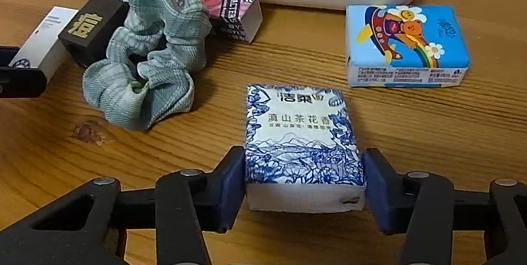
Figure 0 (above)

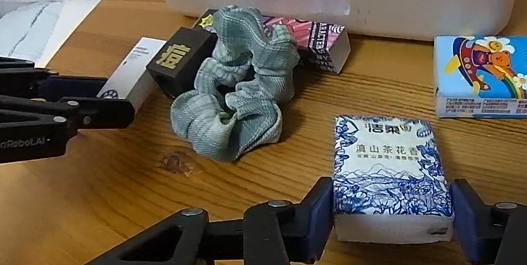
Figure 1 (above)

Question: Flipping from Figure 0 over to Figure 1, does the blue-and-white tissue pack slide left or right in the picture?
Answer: right

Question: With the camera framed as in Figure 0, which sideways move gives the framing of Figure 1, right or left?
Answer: left

